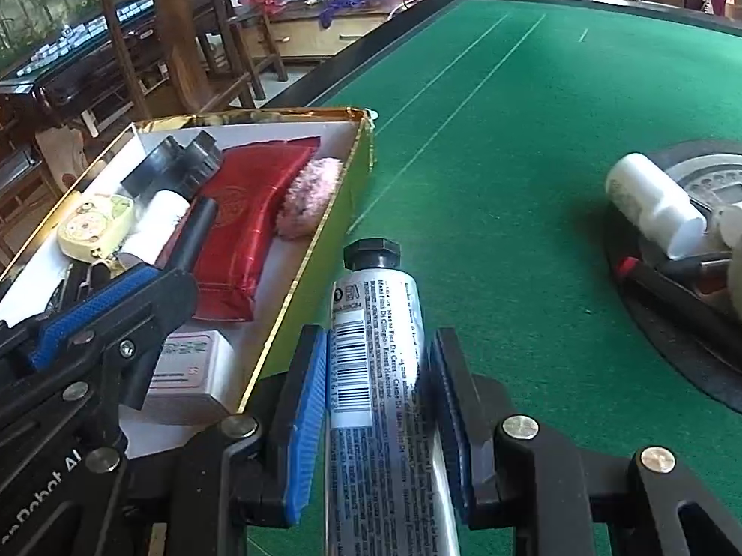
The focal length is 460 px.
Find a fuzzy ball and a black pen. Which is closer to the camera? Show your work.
Fuzzy ball: at (311, 189), depth ≈ 25.6 cm
Black pen: at (698, 318), depth ≈ 18.0 cm
Compare the depths: 18.0 < 25.6
Closer: black pen
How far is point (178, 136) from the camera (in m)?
0.365
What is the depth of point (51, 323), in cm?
11.7
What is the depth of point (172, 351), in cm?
19.5
